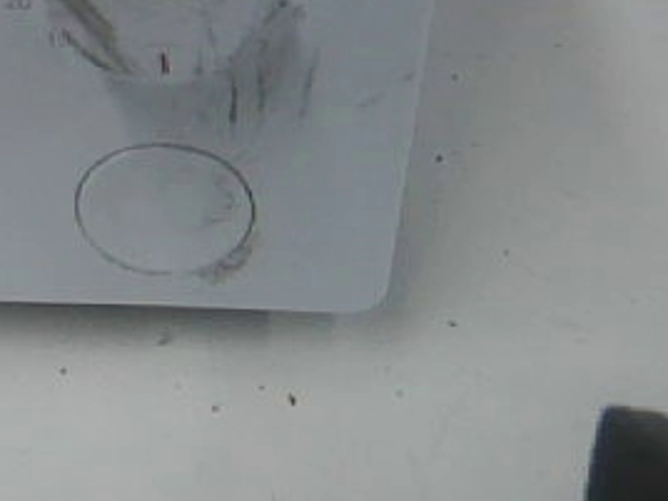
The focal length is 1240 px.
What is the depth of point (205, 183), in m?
0.242
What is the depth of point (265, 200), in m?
0.245
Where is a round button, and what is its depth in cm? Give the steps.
Position in the image: (165, 208)
Endpoints: (76, 211), (252, 211)
Size in the image = 252 - 76 = 176 px
Actual size ≈ 3.5 cm
Depth = focal length × actual size / size in the image = 1240 × 3.5 / 176 = 24.7 cm
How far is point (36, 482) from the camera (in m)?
0.253
